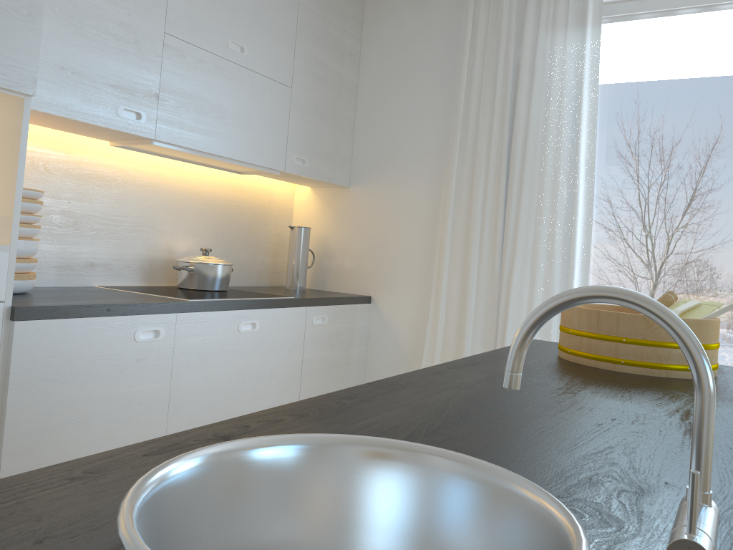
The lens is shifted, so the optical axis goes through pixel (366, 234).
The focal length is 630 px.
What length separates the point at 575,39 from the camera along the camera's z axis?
2.99 m

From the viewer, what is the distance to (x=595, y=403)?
1091 millimetres

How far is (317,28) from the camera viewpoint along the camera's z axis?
3283mm

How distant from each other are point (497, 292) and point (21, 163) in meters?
2.09

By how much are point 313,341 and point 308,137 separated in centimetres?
104

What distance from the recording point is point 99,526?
485mm

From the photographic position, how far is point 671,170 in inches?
113

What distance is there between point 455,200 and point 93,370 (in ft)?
6.22

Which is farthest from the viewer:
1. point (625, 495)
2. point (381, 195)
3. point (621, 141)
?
point (381, 195)

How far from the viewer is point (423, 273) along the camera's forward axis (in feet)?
11.0

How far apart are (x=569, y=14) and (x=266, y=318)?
6.49 ft

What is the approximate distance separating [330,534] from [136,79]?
6.62 ft

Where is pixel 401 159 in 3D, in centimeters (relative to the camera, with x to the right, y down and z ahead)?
(19, -41, 347)

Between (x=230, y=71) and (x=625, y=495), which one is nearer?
(x=625, y=495)

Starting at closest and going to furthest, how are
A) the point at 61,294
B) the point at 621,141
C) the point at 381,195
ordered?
the point at 61,294 → the point at 621,141 → the point at 381,195

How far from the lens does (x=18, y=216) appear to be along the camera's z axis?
1805mm

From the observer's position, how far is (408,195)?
3.43m

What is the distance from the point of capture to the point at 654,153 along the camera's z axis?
2.90 metres

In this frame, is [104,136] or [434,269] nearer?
[104,136]

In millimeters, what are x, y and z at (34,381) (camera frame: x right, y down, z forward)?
(-969, 427, 1850)

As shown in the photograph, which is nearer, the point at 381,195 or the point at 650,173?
the point at 650,173

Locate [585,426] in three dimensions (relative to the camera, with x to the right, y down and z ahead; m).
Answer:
(0.32, 0.28, 0.92)

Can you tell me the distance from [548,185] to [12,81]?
220 centimetres
